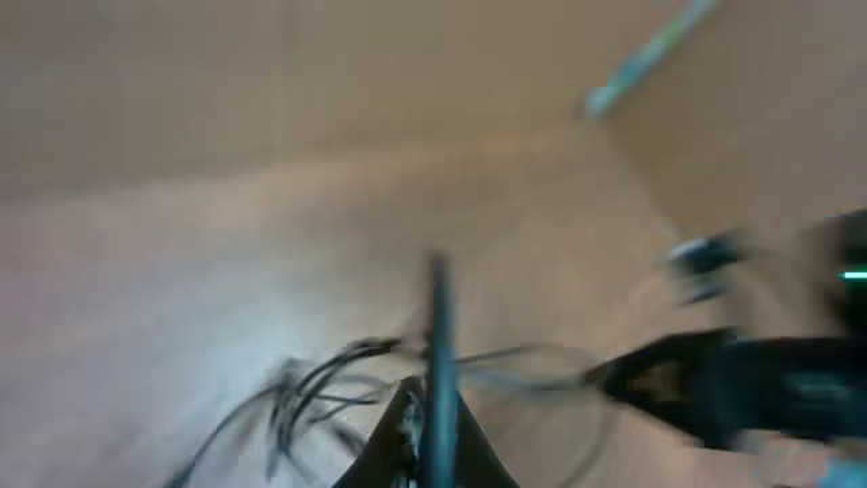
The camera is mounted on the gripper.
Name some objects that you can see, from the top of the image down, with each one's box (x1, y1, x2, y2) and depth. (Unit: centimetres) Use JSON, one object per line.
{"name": "black cable", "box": [297, 338, 401, 392], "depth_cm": 53.4}
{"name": "black cable", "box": [278, 339, 400, 458], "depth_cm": 53.4}
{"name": "black cable", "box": [457, 343, 599, 393], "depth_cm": 57.0}
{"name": "black cable", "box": [308, 384, 397, 424], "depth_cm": 49.7}

